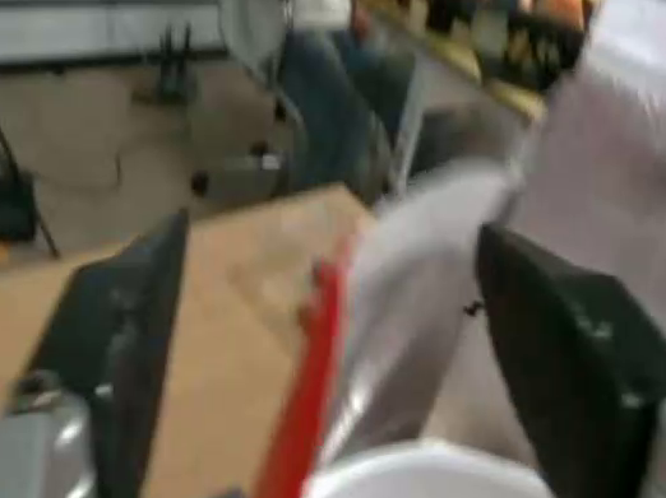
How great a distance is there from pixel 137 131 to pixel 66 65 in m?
0.501

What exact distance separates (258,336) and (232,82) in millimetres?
2700

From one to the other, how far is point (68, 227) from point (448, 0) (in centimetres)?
136.0

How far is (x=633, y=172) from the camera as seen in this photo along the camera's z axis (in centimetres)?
34.8

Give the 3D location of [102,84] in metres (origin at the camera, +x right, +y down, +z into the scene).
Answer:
(-1.065, -0.573, 2.786)

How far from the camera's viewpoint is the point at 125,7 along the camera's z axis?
2.822 meters

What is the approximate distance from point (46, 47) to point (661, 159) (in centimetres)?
281.6

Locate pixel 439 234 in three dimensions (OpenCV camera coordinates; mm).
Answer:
(46, -5, 278)

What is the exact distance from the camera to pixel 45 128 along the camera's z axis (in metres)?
2.406

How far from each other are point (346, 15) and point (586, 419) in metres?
2.015

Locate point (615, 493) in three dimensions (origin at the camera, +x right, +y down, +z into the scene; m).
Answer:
(0.038, 0.025, 0.085)

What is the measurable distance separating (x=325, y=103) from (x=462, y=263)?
64.04 inches

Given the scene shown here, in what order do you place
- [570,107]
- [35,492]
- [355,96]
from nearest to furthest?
[35,492] → [570,107] → [355,96]

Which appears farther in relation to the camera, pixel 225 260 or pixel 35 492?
pixel 225 260

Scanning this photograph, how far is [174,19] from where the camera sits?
3017 millimetres

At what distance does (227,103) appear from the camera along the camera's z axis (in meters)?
2.998

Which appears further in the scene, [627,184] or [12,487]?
[627,184]

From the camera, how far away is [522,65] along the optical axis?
4.678 ft

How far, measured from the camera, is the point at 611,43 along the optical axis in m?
0.330

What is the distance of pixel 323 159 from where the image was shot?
6.281 ft

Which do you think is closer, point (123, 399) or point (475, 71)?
point (123, 399)

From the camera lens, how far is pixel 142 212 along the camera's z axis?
2180 mm

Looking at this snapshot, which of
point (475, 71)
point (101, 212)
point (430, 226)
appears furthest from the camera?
point (101, 212)
